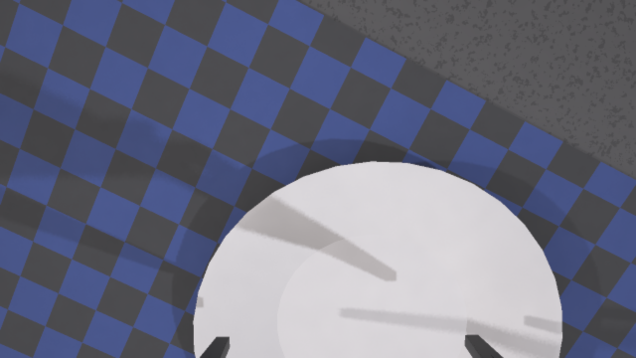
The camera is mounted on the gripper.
Measured in 3D, the distance from point <123, 172> to the plate at <379, 271> is 129 mm.
The distance between the lens and the plate at <379, 271> is 162 mm.
The camera is separated from point <422, 286> by 163 mm.
The depth at point <519, 5> is 147 mm.
The z-distance from the camera to point <215, 162> is 158 mm.
The z-distance from the camera to point <278, 55> is 150 mm.
